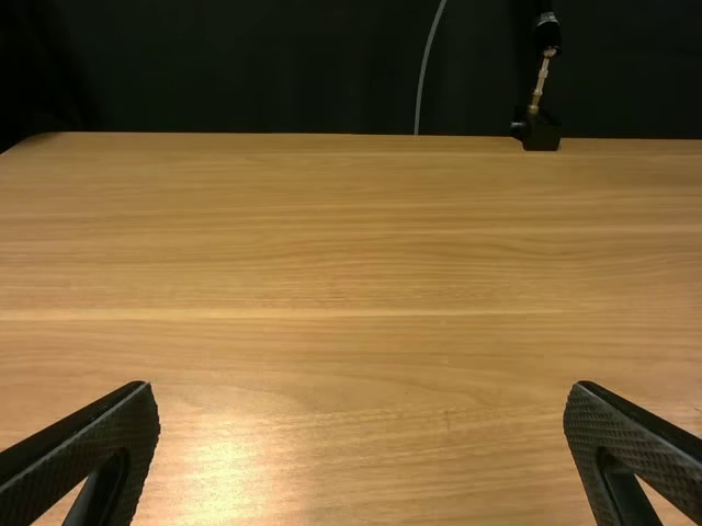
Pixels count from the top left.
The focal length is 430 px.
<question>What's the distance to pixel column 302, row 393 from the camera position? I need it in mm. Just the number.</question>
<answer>260</answer>
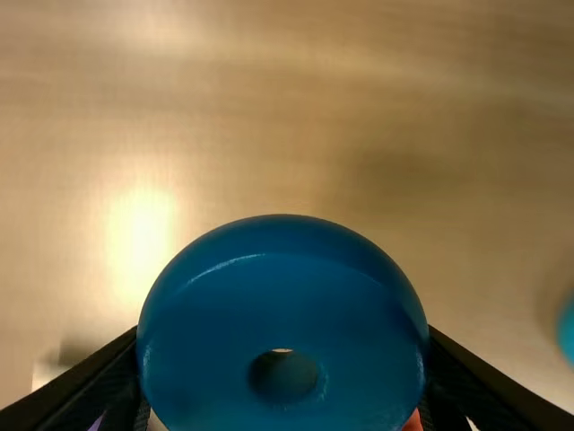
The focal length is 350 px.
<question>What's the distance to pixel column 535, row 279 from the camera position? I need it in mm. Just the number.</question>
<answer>192</answer>
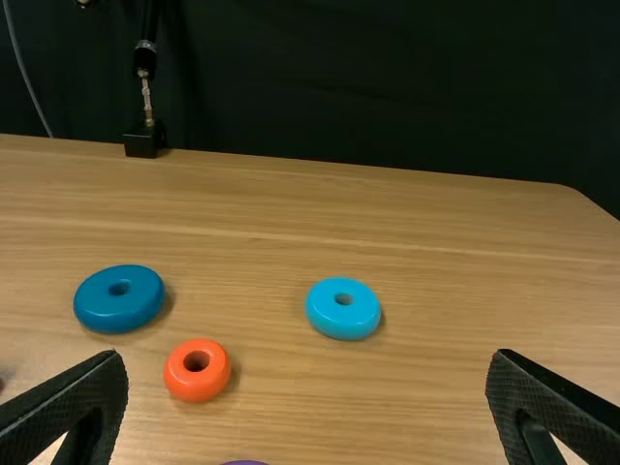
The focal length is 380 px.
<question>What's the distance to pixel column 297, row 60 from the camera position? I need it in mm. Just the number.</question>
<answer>622</answer>
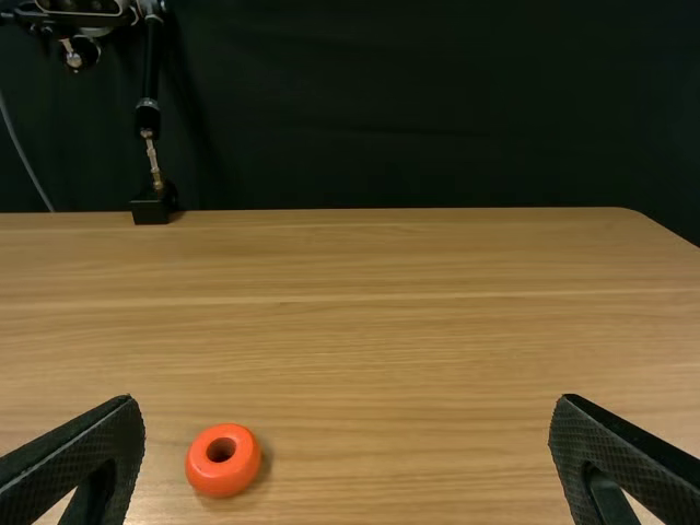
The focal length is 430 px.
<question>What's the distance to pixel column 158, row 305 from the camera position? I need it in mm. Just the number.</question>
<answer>412</answer>
